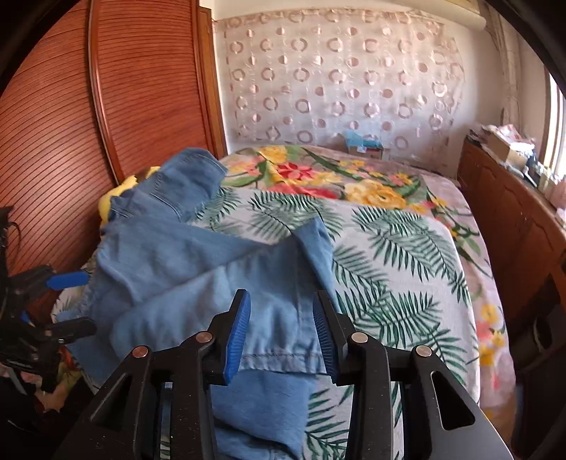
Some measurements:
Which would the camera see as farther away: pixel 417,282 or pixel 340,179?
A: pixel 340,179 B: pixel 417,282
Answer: A
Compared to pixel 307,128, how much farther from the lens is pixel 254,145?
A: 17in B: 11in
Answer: B
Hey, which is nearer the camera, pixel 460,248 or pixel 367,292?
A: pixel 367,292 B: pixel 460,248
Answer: A
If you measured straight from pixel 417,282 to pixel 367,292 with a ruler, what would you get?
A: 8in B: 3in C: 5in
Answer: B
